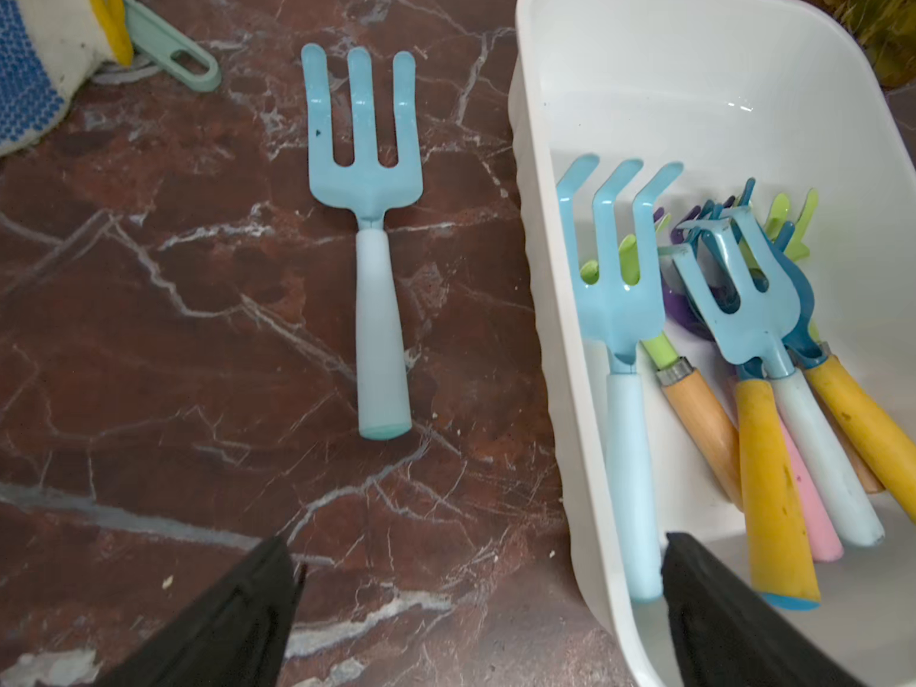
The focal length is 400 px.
### Seen from behind a backlit sign showing this photo, does the wooden handle at pixel (701, 412) appear to the right or left of the light blue hand rake at pixel (366, 188)?
left

### Which side of the wooden handle at pixel (701, 412) would you tap to send it away from the middle of the picture, right or left?
left

### If the yellow handle at pixel (906, 471) is handed over to where the light blue hand rake at pixel (366, 188) sits, which way does it travel in the image, right or left?
left

### Would someone who claims the yellow handle at pixel (906, 471) lies right of the image centre be mistaken?
no

